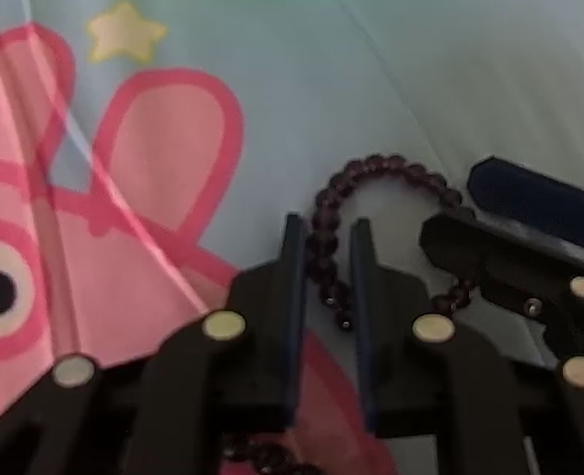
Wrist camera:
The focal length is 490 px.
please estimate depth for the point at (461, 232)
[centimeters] It's about 12.6 cm away.
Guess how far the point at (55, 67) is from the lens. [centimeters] I'd say 12.8 cm.
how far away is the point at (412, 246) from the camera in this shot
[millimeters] 143 mm or so.
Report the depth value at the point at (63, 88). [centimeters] I'd say 12.7 cm.
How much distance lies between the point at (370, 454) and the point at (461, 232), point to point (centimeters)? Around 6.4 cm.
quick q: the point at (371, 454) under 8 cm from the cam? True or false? False.
